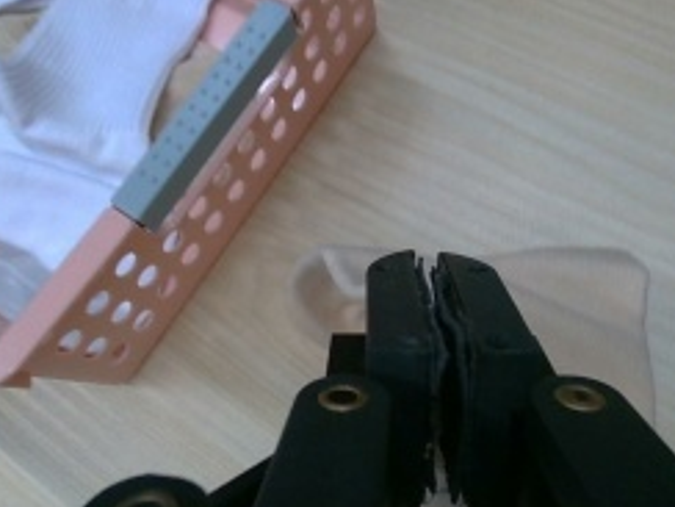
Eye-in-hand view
Input: How far off is the point at <449, 150> from whoever took this picture (cm)? Format: JSON
Output: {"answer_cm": 24.8}
Input: How far off is the point at <89, 480> from whoever took this picture (cm)? Format: JSON
Output: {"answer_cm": 23.6}
Input: How far off is the point at <662, 95> from whoever took this picture (cm)? Format: JSON
Output: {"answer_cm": 23.6}
Input: How far off is the point at <596, 106> from whoever took this picture (cm)? Format: JSON
Output: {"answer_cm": 24.1}
